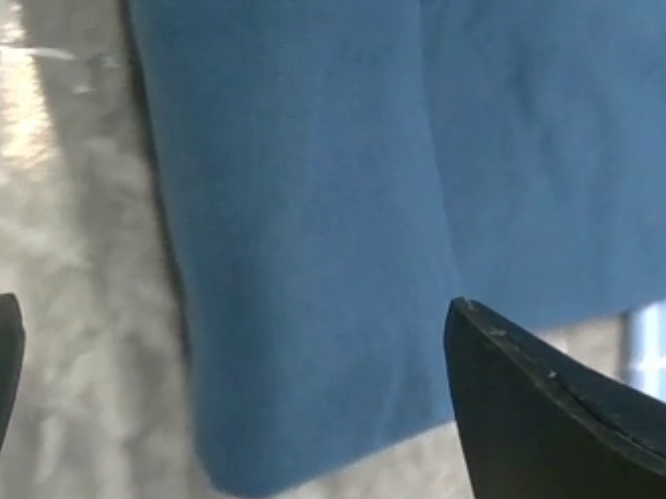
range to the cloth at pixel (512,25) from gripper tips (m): 0.168
